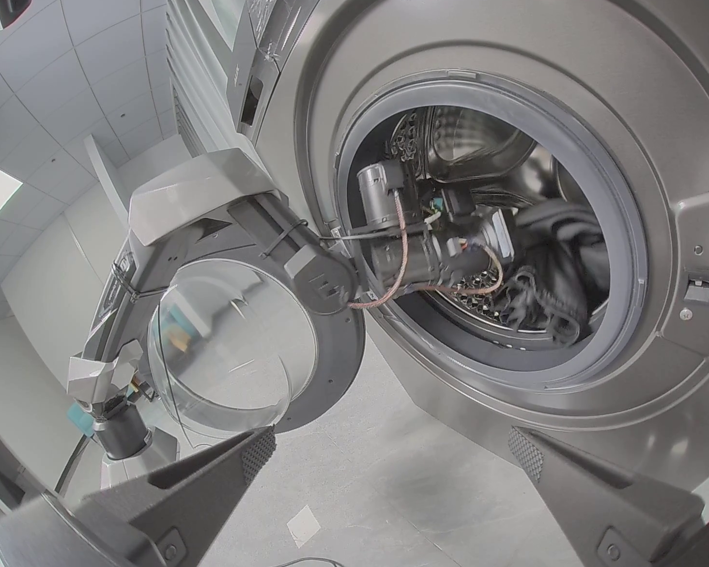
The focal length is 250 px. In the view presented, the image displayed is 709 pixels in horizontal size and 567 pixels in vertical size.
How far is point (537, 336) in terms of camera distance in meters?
0.260

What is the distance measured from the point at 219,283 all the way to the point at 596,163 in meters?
0.439

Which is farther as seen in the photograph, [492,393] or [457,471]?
[457,471]

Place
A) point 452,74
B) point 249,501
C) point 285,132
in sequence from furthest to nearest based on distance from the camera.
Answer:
point 249,501
point 285,132
point 452,74

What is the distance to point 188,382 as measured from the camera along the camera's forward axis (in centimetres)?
42.2

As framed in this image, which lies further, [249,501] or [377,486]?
[249,501]

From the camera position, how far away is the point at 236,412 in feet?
1.484

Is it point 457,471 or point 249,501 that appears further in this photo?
point 249,501

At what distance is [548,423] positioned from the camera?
0.216 m

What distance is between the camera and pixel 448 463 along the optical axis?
1.480 ft

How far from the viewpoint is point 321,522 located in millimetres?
461

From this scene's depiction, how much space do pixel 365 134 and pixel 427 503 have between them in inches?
25.03

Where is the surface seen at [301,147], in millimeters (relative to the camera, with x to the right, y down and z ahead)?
(-68, -168, 292)

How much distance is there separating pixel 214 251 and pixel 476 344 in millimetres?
397

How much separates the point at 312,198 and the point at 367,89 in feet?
0.647

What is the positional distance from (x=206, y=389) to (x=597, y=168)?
0.602m

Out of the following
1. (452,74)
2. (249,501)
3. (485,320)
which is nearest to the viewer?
(452,74)

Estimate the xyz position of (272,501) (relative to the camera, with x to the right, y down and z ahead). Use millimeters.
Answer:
(-263, 633, 574)

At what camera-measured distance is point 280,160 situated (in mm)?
348

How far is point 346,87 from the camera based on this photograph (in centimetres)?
19.1

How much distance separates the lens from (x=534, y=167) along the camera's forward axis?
0.322 meters

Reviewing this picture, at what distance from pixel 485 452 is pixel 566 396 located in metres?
0.359

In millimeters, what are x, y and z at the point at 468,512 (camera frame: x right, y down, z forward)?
(209, 444, 339)
